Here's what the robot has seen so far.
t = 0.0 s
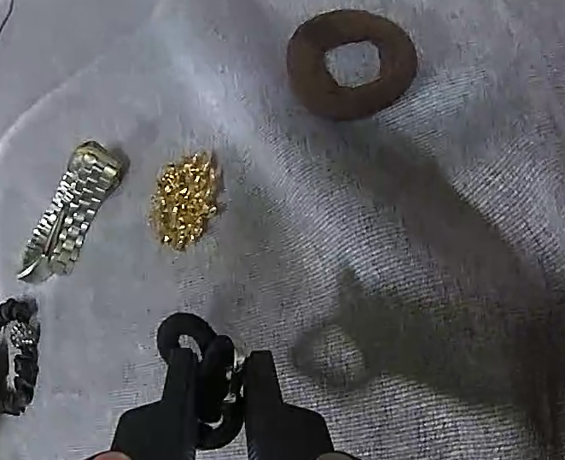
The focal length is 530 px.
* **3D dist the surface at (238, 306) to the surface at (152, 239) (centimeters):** 5.5
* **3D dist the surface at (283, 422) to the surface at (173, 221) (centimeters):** 11.4
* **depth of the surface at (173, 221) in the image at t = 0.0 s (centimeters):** 19.3
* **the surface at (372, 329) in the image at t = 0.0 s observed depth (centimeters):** 13.8
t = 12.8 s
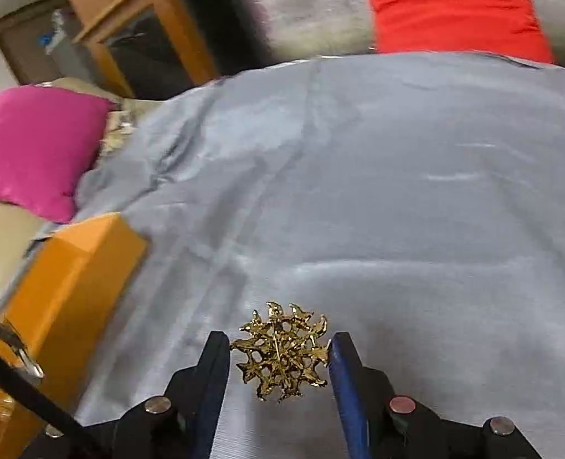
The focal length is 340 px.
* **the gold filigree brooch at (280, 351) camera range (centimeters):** 11.2
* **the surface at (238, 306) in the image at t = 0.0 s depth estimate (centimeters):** 16.6
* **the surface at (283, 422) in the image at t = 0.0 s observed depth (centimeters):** 9.4
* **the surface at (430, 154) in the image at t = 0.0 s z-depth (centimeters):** 14.5
